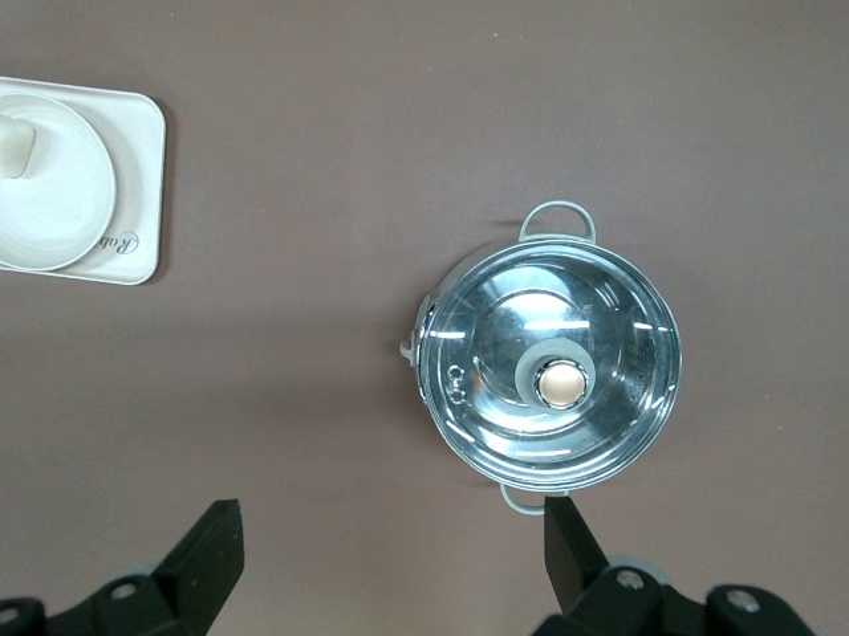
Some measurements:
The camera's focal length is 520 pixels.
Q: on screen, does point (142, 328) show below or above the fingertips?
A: above
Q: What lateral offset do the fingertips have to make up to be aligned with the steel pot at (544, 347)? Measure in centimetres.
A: right 11.5 centimetres
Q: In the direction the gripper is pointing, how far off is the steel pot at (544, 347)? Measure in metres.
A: 0.282 metres
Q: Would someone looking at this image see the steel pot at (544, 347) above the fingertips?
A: yes
